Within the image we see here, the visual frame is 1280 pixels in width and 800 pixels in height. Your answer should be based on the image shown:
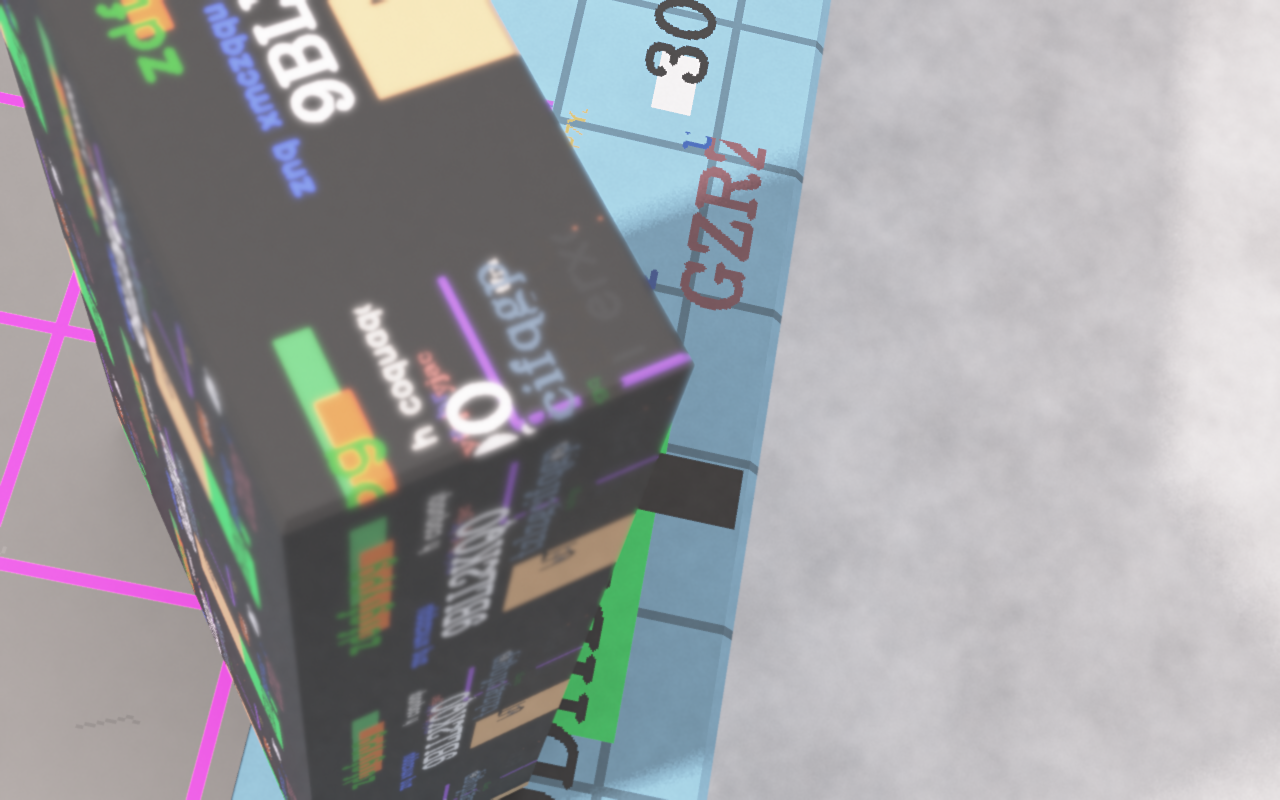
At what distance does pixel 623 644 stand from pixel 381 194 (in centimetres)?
17.4

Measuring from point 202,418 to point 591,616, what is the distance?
6.6cm

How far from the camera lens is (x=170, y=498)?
0.865 ft

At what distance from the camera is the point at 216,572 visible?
23.1 centimetres

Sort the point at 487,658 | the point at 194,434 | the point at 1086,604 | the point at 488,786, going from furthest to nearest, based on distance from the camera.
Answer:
the point at 1086,604, the point at 488,786, the point at 487,658, the point at 194,434

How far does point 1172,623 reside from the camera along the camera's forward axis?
1.02 metres

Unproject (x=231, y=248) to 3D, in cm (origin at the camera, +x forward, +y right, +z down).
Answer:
(14.9, -3.4, -1.3)

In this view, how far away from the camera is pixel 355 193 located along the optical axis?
153 millimetres

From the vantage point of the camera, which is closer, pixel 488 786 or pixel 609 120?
pixel 488 786

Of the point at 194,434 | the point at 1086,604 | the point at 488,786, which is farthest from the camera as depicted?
the point at 1086,604

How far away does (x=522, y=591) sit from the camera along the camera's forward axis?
0.19 m

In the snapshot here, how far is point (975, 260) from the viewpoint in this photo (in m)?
1.10

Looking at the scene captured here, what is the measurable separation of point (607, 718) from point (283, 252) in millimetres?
175

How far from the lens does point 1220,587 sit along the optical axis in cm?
103.0

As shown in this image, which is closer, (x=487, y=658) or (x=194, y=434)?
(x=194, y=434)

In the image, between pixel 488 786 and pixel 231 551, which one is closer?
pixel 231 551

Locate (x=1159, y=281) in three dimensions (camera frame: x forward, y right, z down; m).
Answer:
(1.110, 0.322, -0.074)

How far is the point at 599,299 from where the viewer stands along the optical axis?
152 mm

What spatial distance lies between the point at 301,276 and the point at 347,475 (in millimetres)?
18

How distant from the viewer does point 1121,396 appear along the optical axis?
1.07 m

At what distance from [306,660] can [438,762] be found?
0.08 metres

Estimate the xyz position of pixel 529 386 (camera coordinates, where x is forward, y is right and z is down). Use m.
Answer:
(0.148, -0.009, -0.001)
